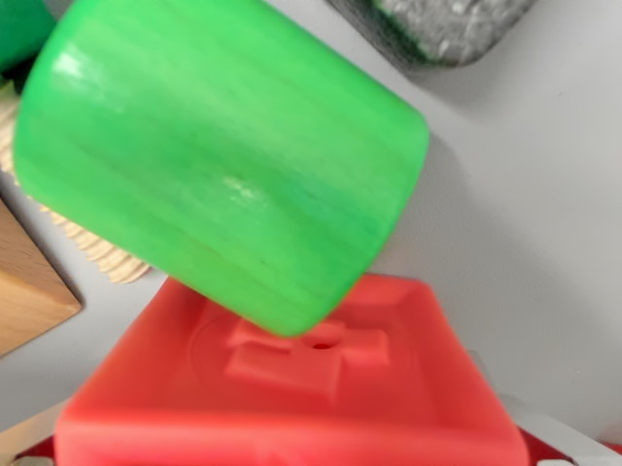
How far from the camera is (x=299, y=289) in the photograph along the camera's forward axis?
0.065 m

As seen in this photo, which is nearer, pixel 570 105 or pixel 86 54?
pixel 86 54

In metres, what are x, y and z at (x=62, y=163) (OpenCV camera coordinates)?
(-0.031, -0.009, 0.060)

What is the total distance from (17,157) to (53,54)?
14 mm

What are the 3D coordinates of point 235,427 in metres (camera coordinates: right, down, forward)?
(-0.010, 0.024, 0.060)

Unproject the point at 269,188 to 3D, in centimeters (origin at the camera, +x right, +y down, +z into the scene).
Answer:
(-0.6, -0.6, 6.0)

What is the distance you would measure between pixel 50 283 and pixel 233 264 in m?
0.056

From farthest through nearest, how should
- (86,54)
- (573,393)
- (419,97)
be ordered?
(573,393)
(419,97)
(86,54)

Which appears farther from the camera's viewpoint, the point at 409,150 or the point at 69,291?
the point at 69,291

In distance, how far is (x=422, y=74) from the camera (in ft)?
0.313

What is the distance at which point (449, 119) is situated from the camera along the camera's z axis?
0.098 meters

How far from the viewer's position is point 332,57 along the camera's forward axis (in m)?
0.064

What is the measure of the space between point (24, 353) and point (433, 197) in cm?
9.6

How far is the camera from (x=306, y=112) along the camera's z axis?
2.37 inches

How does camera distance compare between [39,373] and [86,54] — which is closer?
[86,54]

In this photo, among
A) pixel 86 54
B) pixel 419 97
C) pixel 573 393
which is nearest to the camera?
pixel 86 54

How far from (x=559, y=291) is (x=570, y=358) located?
18 millimetres

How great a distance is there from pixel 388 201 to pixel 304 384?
1.12 inches

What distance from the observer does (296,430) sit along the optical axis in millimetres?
60

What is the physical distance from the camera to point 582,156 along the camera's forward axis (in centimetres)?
10.1

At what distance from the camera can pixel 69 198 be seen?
0.063m

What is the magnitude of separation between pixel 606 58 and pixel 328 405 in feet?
0.275

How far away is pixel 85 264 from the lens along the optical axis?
105mm
